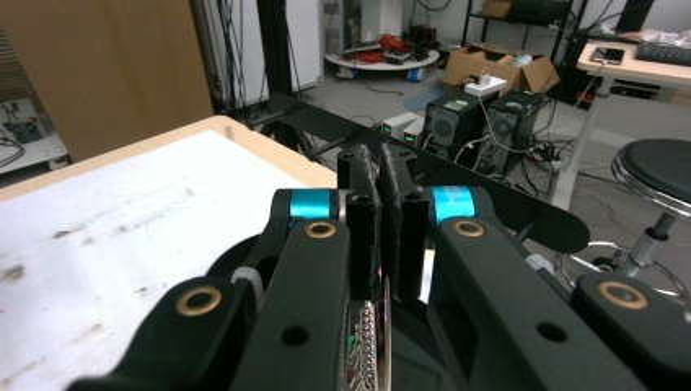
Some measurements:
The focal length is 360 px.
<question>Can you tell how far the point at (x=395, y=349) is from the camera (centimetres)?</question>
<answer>31.6 cm</answer>
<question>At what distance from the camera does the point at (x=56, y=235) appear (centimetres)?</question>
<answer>44.3 cm</answer>
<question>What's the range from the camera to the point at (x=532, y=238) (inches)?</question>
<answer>7.4 in</answer>
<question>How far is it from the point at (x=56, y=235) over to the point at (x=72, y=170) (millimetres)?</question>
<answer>184 mm</answer>
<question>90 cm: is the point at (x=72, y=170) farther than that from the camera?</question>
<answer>No</answer>
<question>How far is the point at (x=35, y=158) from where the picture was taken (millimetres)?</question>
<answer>1737 mm</answer>
